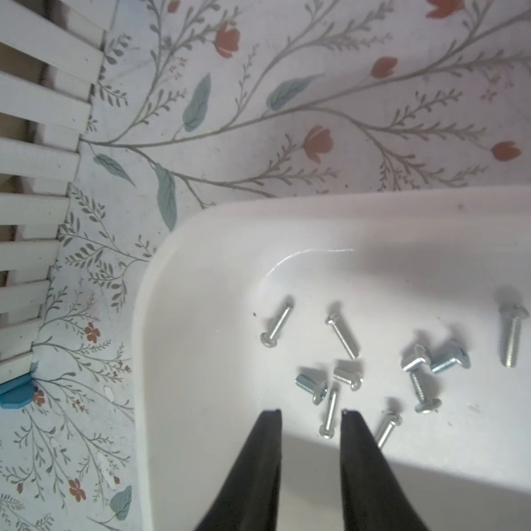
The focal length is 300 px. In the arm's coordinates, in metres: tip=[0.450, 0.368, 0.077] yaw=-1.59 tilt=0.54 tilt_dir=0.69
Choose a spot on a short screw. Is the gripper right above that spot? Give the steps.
Short screw: pixel (334, 319)
Going straight down, the gripper lands at: (353, 362)
Gap right in the picture ≈ -0.008 m
Gap up in the picture ≈ 0.020 m
Picture right, in the arm's axes = (cos(yaw), sin(yaw)) = (cos(-1.59), sin(-1.59)) = (-0.019, -1.000)
Picture up, in the arm's axes = (-sin(yaw), cos(yaw)) = (1.000, -0.019)
Move = gap right * picture right + gap up * picture up = -0.008 * (-0.019, -1.000) + 0.020 * (1.000, -0.019) = (0.020, 0.008) m
Target = tip + move = (0.450, 0.368) + (0.020, 0.008) = (0.470, 0.376) m
Distance to move = sqrt(0.020^2 + 0.008^2) = 0.022 m
Lined up (within 0.02 m)? 0.022 >= 0.02, so no
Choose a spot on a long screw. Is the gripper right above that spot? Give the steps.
Long screw: pixel (270, 336)
Going straight down, the gripper lands at: (353, 362)
Gap right in the picture ≈ -0.044 m
Gap up in the picture ≈ 0.008 m
Picture right, in the arm's axes = (cos(yaw), sin(yaw)) = (cos(-1.59), sin(-1.59)) = (-0.019, -1.000)
Picture up, in the arm's axes = (-sin(yaw), cos(yaw)) = (1.000, -0.019)
Move = gap right * picture right + gap up * picture up = -0.044 * (-0.019, -1.000) + 0.008 * (1.000, -0.019) = (0.009, 0.044) m
Target = tip + move = (0.450, 0.368) + (0.009, 0.044) = (0.459, 0.412) m
Distance to move = sqrt(0.009^2 + 0.044^2) = 0.045 m
Lined up (within 0.02 m)? 0.045 >= 0.02, so no
